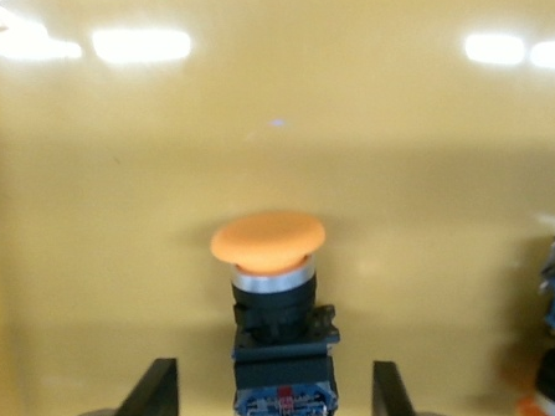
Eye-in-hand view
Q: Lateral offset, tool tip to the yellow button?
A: left: 0.003 m
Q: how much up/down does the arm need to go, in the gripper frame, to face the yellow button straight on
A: up: 0.048 m
